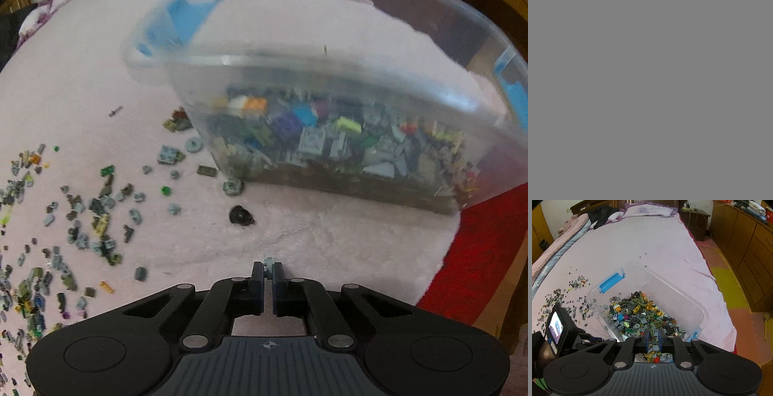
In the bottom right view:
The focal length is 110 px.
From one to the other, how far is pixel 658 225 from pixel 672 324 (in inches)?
38.42

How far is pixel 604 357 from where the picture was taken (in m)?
0.061

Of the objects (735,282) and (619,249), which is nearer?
(619,249)

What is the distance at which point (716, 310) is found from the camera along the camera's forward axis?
38.9 cm

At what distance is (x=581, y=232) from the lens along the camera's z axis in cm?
101.0

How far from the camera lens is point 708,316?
0.769 ft

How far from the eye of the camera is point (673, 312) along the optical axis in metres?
0.370

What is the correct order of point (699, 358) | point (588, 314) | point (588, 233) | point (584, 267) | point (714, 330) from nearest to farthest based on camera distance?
point (699, 358) → point (714, 330) → point (588, 314) → point (584, 267) → point (588, 233)

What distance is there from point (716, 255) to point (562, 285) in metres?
1.776

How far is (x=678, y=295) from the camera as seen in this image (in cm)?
27.9

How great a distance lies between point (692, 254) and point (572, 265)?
807 mm

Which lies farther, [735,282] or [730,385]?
[735,282]

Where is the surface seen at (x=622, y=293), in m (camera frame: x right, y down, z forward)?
(-0.124, -0.048, 0.434)

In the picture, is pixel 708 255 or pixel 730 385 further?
pixel 708 255

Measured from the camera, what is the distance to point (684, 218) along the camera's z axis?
1196mm

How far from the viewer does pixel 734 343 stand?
31.3 cm

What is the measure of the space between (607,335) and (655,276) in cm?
24.6

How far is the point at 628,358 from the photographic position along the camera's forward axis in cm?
6.2

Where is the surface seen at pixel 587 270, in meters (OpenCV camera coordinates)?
(-0.383, -0.199, 0.544)

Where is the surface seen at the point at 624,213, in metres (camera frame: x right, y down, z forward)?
(-0.435, -1.341, 1.187)

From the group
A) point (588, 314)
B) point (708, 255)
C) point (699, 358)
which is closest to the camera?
point (699, 358)

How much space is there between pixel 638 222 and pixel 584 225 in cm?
85.7

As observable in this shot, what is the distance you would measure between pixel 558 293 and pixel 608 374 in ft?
2.219
